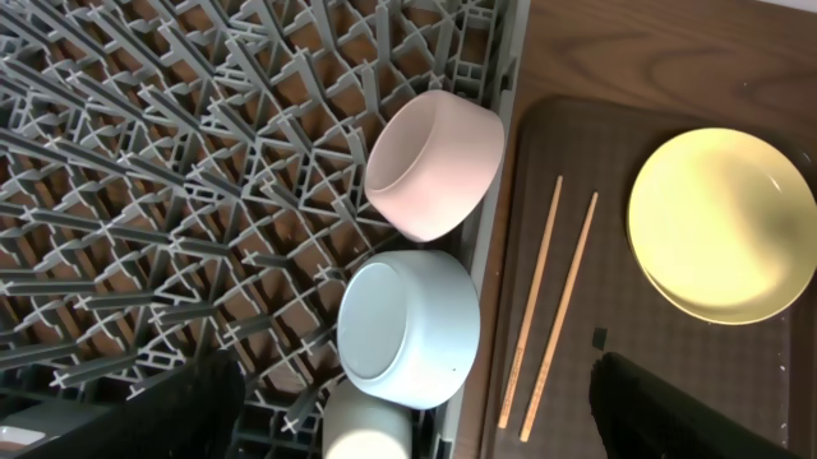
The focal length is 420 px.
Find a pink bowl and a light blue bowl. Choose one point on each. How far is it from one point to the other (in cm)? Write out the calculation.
Pink bowl: at (434, 166), depth ≈ 27.2 cm
Light blue bowl: at (407, 328), depth ≈ 26.0 cm
Difference across the image ≈ 10.5 cm
Depth difference = 27.2 - 26.0 = 1.2 cm
Total distance = √(difference across the image² + depth difference²) = √(10.5² + 1.2²) = 10.6 cm
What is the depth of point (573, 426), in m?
0.370
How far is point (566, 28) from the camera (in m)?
0.421
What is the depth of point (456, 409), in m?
0.278
